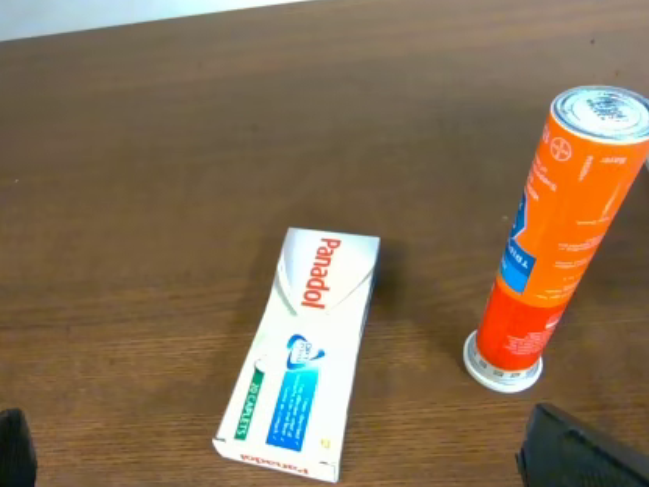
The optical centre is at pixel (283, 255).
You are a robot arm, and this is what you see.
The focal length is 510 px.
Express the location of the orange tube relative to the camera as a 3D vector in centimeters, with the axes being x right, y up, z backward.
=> [8.8, 0.8, -15.9]
